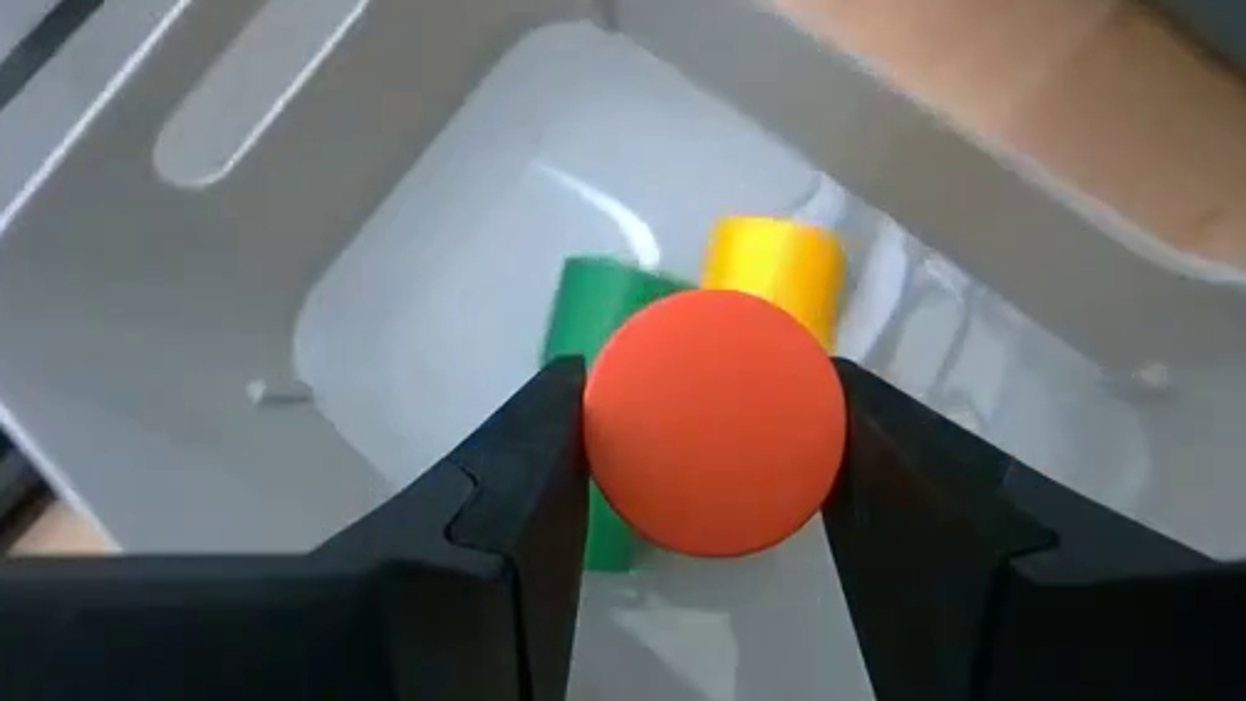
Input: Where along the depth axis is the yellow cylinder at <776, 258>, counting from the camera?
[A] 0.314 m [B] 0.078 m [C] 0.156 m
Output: [C] 0.156 m
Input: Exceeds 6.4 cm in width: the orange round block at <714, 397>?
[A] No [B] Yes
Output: [A] No
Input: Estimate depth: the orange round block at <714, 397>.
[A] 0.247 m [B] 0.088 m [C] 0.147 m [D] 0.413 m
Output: [B] 0.088 m
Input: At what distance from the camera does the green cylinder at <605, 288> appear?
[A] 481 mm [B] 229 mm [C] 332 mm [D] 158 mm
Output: [D] 158 mm
